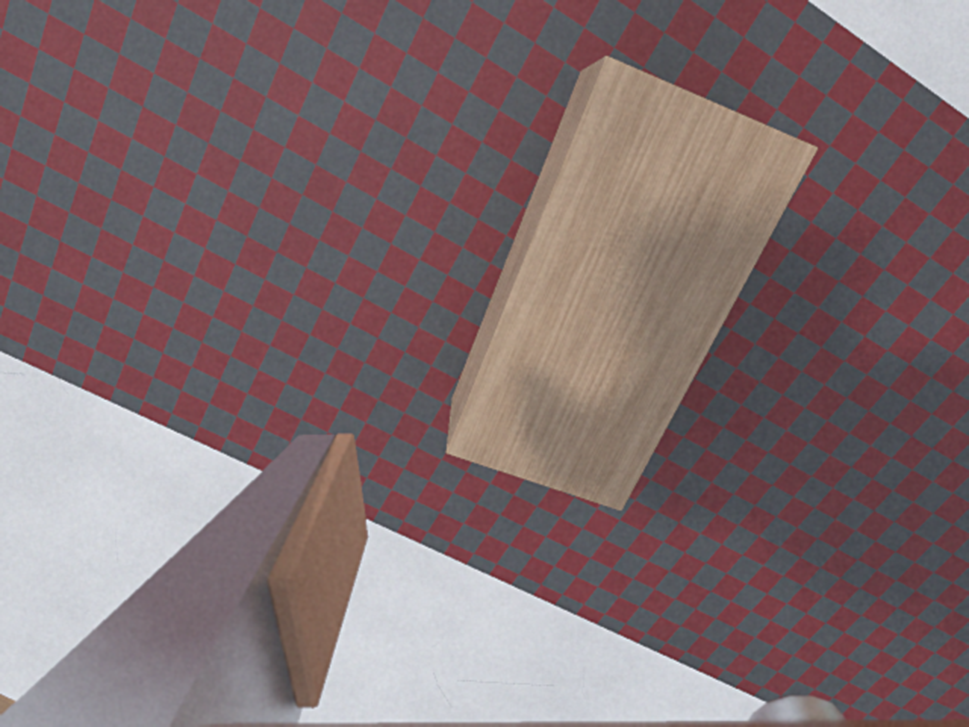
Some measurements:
Query: My fingers need to get to the block. Left or right, up or down, forward or back, by how much each?
Result: left by 0.0 centimeters; up by 0.3 centimeters; forward by 8.9 centimeters
Query: Is the spot at pixel (62, 633) sitting left or right of the fingertips?
Result: left
Query: how much do i slide the jaws over and up or down so they're lined up on the spot at pixel (442, 232)
Result: left by 5.1 centimeters; up by 0.8 centimeters
